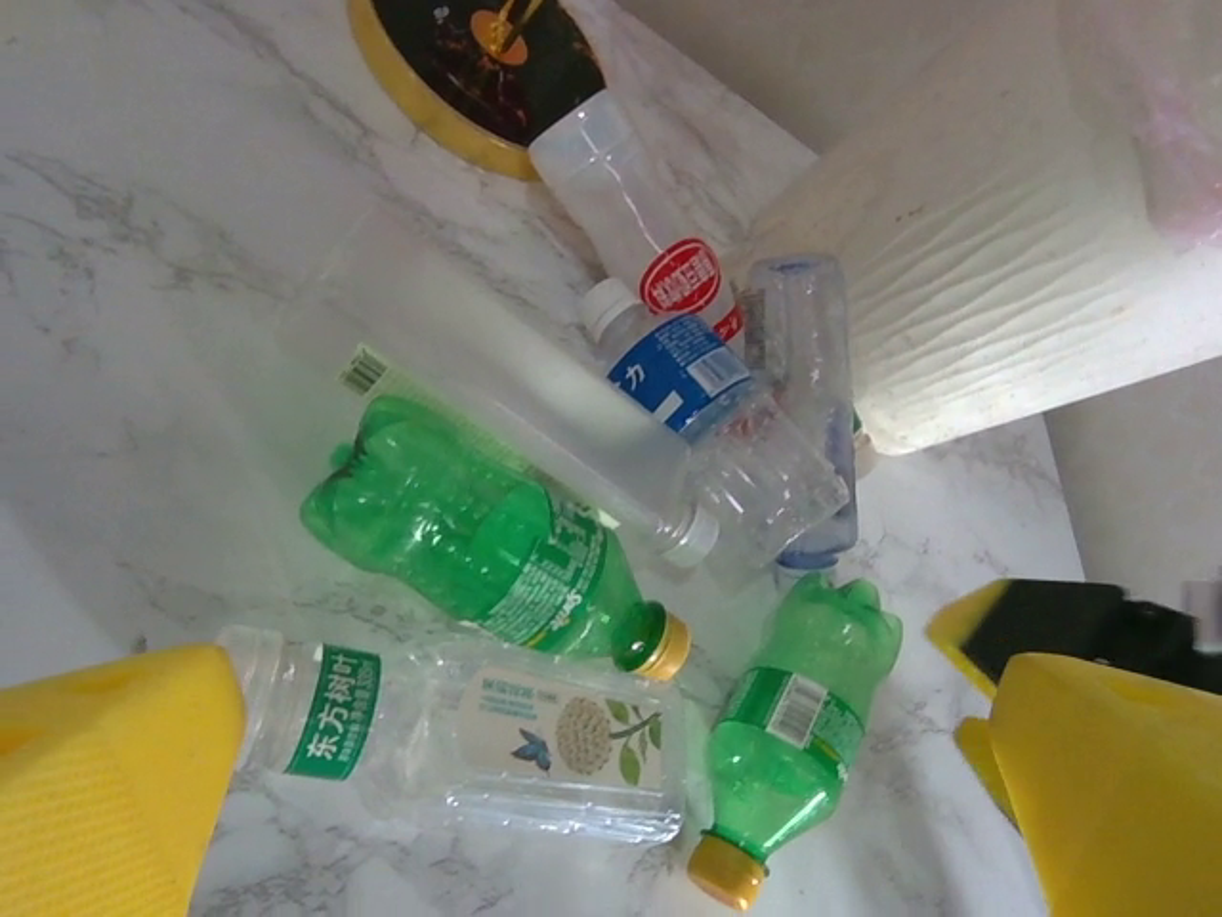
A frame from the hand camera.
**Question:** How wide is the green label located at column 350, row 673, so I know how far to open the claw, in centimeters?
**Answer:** About 2 centimeters.

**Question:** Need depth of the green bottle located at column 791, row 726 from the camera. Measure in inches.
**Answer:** About 13 inches.

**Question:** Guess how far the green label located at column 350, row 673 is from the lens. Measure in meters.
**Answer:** About 0.23 meters.

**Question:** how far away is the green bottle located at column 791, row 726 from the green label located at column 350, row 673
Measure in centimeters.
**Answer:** About 19 centimeters.

